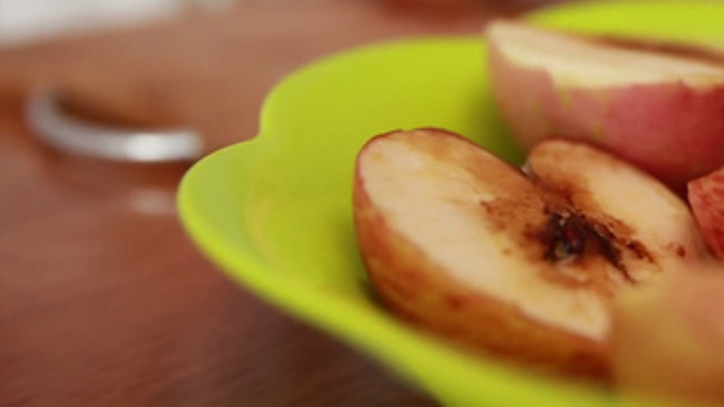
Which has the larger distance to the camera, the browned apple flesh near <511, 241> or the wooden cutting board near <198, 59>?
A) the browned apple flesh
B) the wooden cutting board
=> B
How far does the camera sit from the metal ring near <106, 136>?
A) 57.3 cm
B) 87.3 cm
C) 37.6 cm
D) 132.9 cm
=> A
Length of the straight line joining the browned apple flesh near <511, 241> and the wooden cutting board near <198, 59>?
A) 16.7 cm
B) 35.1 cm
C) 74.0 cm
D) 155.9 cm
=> B
